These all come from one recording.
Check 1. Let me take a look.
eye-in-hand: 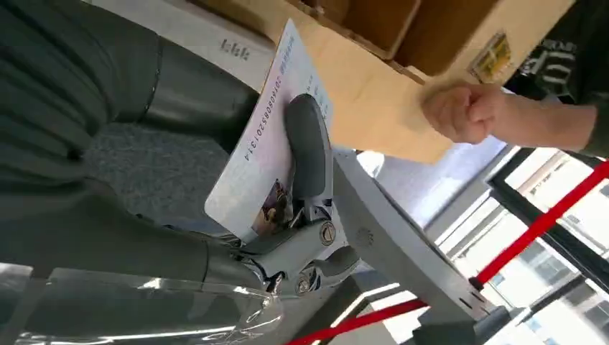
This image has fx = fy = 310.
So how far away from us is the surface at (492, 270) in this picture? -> Approx. 125.6 cm.
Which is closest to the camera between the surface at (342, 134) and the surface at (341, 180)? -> The surface at (342, 134).
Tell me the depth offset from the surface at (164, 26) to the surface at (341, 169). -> Approx. 120.5 cm.
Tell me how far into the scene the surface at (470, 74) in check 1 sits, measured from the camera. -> Approx. 46.6 cm.
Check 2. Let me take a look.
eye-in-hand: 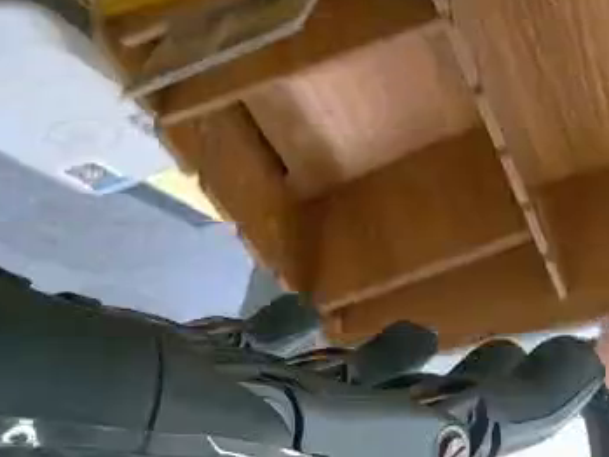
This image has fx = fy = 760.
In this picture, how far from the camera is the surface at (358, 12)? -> Approx. 22.8 cm.
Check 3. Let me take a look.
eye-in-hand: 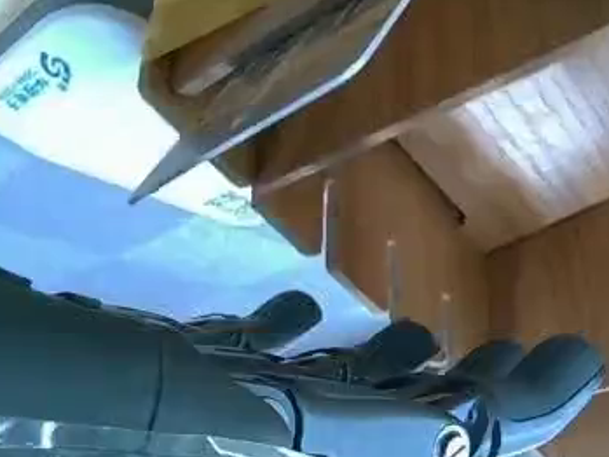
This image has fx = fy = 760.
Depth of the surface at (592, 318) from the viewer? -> Approx. 19.6 cm.
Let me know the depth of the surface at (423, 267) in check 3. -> Approx. 20.7 cm.
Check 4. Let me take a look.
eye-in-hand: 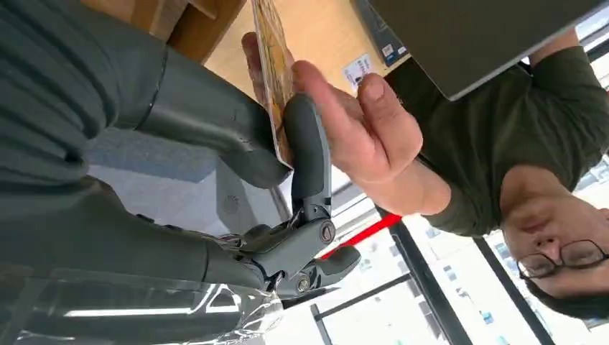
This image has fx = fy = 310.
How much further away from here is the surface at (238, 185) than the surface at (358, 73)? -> Approx. 79.9 cm.
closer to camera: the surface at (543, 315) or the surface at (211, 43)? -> The surface at (211, 43).
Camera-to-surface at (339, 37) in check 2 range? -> Approx. 22.8 cm.
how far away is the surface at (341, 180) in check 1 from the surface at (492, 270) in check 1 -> Approx. 71.5 cm.
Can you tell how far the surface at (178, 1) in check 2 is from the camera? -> Approx. 22.9 cm.
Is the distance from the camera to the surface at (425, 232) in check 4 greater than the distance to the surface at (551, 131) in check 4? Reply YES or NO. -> YES.
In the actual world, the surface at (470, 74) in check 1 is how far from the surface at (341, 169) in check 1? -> Approx. 94.7 cm.
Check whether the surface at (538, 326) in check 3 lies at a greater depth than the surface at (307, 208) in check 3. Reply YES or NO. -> YES.
